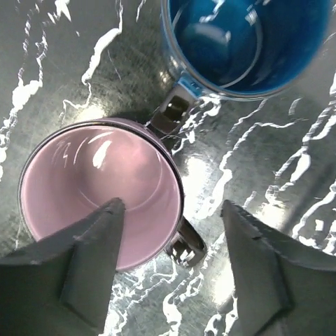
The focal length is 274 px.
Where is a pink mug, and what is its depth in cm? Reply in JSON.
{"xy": [93, 175], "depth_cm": 22.0}
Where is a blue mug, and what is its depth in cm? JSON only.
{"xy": [247, 42], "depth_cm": 21.6}
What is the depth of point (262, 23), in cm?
20.4
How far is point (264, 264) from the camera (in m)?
0.08
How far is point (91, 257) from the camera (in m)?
0.09
